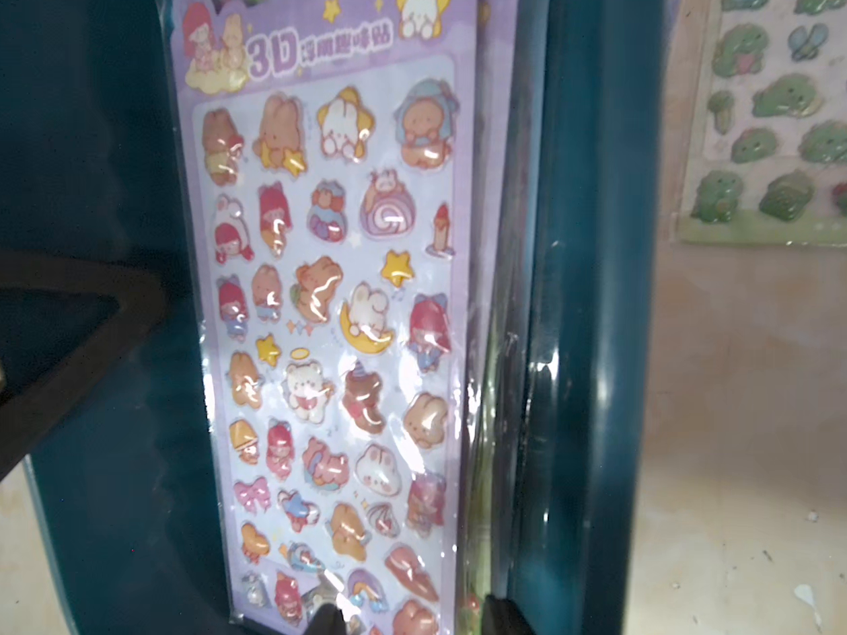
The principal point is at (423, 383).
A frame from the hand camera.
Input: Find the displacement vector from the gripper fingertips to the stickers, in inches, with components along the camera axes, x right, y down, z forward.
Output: (-1.1, -2.5, 1.5)
